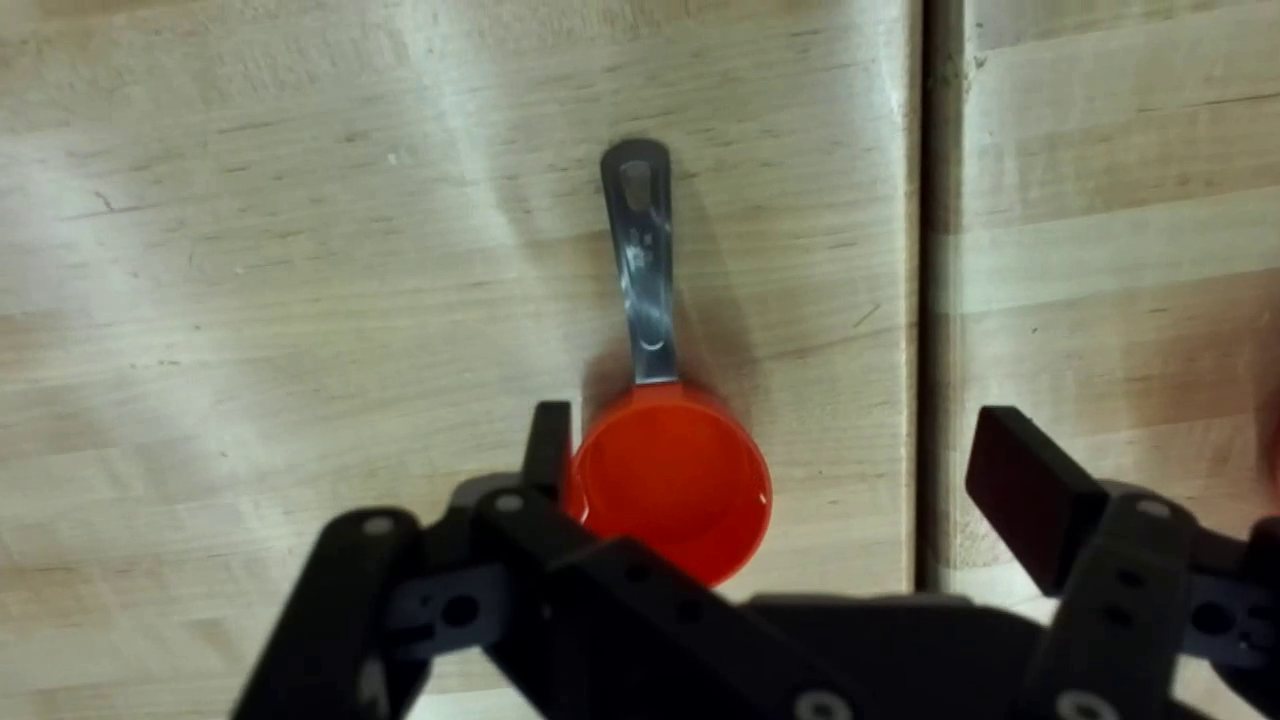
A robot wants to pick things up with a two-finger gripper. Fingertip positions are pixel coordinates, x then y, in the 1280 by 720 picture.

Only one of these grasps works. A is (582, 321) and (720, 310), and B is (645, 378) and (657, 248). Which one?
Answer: A

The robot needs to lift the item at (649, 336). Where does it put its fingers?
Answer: [[544, 400], [807, 390]]

